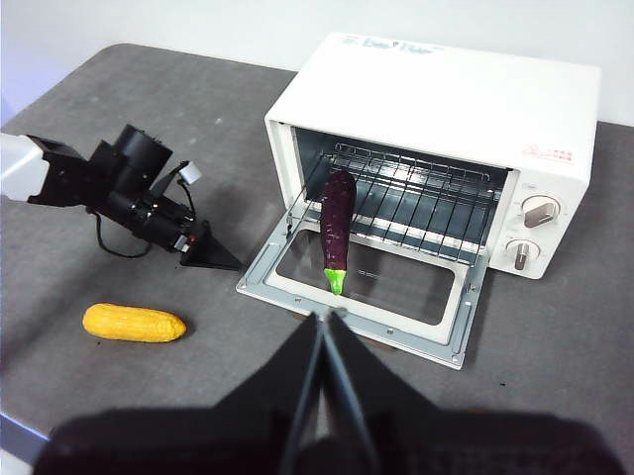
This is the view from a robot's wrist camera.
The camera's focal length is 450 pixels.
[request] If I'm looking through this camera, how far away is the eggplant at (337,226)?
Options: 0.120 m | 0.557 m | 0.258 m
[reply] 0.557 m
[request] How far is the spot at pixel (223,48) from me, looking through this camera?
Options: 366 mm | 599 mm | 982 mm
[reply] 982 mm
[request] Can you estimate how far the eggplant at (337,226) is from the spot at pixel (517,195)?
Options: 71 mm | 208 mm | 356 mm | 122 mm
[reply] 208 mm
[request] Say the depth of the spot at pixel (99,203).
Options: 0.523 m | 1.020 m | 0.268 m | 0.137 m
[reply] 0.523 m
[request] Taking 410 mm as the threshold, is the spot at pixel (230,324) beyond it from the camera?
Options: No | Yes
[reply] Yes
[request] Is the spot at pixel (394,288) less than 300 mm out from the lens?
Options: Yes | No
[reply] No
